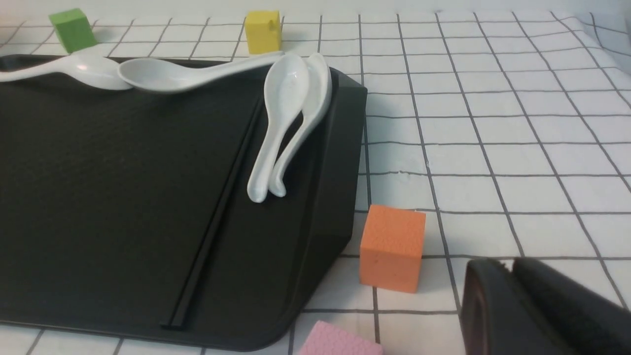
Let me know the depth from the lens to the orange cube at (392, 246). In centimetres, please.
21.9
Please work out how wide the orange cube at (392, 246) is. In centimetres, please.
3.0
